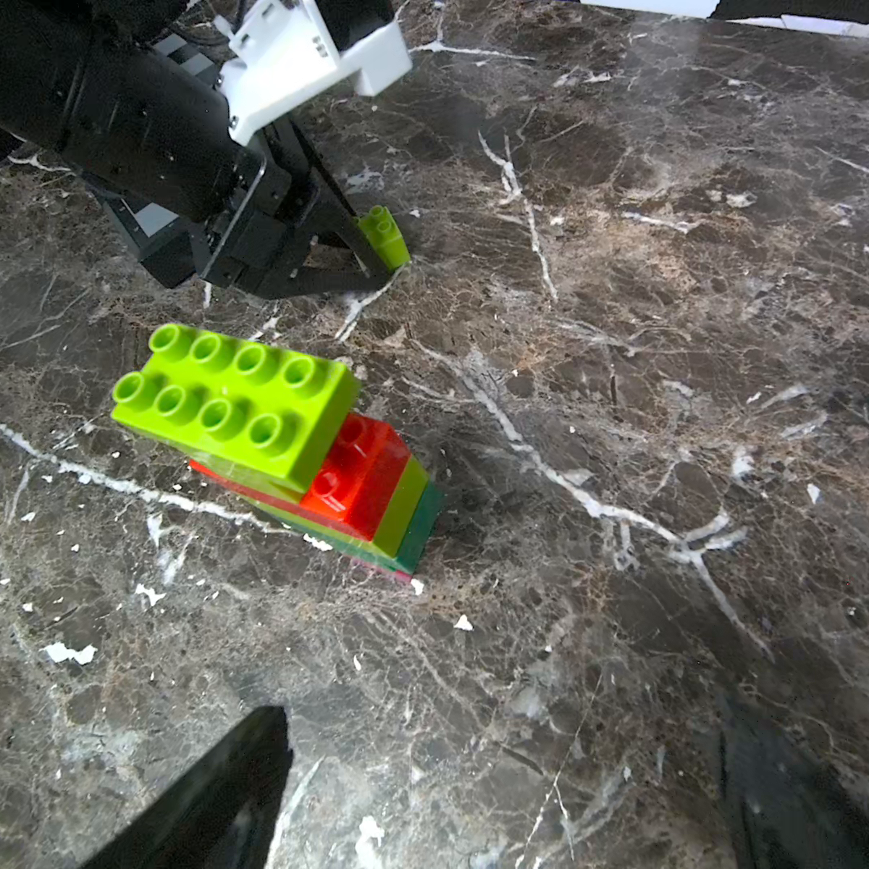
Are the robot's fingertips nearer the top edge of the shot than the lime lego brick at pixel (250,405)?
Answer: no
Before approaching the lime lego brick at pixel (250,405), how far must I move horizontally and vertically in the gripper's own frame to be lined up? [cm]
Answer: left 6.5 cm, up 4.0 cm
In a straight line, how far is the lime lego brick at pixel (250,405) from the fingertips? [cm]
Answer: 9.4 cm
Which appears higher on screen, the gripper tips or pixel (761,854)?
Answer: the gripper tips
